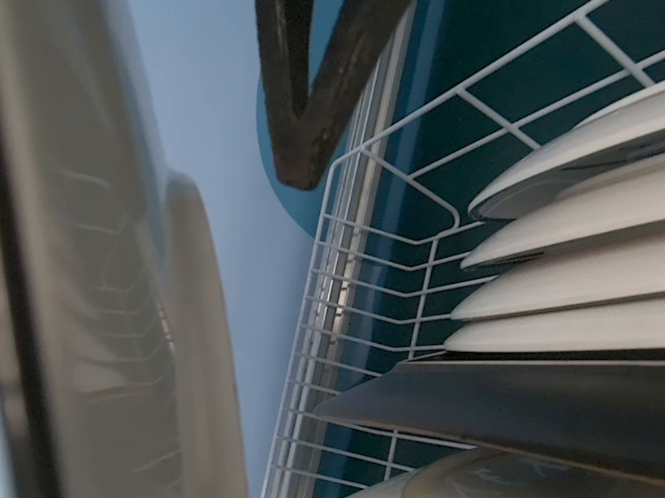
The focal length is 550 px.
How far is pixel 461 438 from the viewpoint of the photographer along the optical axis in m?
0.188

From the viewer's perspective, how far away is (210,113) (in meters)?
0.564

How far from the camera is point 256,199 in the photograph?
576 mm

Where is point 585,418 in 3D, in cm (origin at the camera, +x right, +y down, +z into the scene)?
(6.9, 4.6, 16.6)

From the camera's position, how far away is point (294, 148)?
121 mm

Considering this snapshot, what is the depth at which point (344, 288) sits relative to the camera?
54.1 centimetres

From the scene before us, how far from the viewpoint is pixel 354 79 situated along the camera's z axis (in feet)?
0.361

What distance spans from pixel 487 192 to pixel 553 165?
0.133 feet

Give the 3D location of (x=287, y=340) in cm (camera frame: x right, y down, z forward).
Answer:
(-4.9, 9.1, 56.9)

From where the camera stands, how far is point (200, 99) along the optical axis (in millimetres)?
561

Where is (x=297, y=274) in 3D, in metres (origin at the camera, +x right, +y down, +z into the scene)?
(-0.040, 0.029, 0.587)

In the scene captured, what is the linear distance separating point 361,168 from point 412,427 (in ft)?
1.286

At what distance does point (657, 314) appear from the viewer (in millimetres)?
187

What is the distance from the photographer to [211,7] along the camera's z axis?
583 millimetres

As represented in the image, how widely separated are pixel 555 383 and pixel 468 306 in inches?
2.81
